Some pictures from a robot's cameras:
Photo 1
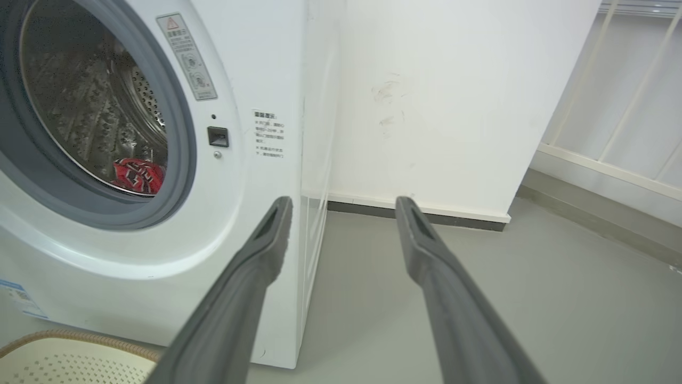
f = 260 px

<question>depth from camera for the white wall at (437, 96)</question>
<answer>32.6 in</answer>
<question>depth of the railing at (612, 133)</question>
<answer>44.4 in</answer>
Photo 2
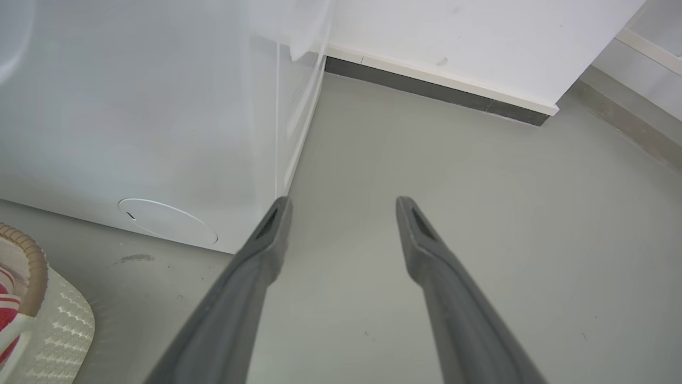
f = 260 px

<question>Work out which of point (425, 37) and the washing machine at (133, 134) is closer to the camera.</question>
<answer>the washing machine at (133, 134)</answer>
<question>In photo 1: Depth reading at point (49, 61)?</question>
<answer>18.3 in</answer>
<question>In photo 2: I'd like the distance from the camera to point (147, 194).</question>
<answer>10.6 in</answer>
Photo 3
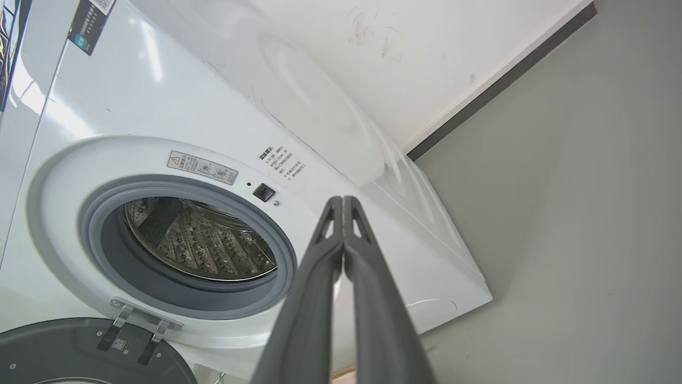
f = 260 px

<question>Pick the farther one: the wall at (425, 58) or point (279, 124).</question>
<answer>the wall at (425, 58)</answer>
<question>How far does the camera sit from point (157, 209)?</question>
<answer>27.7 in</answer>
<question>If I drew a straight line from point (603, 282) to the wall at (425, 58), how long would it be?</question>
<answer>28.1 in</answer>
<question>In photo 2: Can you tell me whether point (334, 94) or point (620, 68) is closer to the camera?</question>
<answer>point (334, 94)</answer>
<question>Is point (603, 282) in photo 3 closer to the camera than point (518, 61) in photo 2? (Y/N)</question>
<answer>Y</answer>
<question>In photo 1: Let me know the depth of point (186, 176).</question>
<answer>13.1 in</answer>
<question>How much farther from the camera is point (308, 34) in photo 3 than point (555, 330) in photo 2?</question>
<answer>14.4 in</answer>
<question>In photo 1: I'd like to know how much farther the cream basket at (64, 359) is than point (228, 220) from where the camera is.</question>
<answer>2.6 in</answer>
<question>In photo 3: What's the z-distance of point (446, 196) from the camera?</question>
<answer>31.2 in</answer>
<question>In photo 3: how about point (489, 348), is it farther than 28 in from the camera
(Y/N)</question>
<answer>N</answer>
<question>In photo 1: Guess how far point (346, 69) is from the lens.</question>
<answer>32.1 in</answer>
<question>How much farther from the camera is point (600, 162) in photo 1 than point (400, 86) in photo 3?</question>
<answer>12.1 in</answer>
